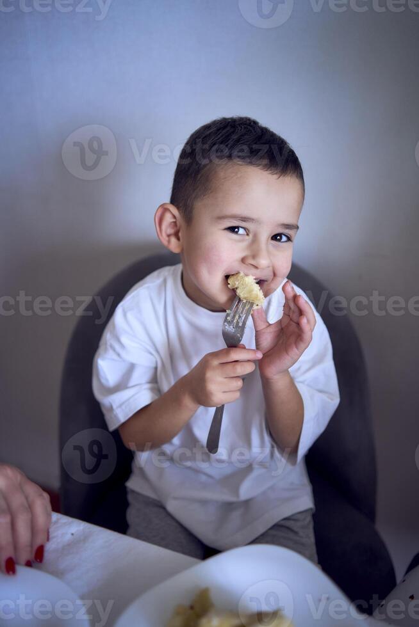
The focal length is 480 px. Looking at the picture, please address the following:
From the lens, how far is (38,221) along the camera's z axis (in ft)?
3.98

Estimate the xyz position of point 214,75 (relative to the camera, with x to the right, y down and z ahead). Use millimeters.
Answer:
(10, -429, 867)

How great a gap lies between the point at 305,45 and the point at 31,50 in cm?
61

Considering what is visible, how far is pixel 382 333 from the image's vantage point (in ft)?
3.22

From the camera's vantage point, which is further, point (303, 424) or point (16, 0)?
point (16, 0)

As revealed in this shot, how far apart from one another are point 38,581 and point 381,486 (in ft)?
2.77

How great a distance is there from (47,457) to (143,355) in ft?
2.68

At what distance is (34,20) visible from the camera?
1015mm

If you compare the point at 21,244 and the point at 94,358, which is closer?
the point at 94,358

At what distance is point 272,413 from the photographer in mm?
821

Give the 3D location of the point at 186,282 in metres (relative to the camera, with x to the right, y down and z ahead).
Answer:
(-0.04, -0.06, 0.93)

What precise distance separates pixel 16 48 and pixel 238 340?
84cm

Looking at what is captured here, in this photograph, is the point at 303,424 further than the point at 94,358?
No

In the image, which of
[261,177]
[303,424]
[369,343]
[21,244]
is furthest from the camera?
[21,244]

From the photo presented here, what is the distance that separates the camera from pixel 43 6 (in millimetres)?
1003

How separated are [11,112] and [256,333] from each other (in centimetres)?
81

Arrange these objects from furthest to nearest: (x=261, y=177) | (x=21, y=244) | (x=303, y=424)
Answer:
(x=21, y=244) > (x=303, y=424) > (x=261, y=177)

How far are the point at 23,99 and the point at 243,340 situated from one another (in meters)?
0.75

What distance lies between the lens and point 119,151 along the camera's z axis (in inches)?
41.1

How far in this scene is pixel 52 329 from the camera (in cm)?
138

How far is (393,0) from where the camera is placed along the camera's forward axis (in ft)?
2.45

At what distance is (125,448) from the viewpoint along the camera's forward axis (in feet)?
3.67

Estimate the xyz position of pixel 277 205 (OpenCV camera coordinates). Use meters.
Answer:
(0.10, -0.15, 0.68)
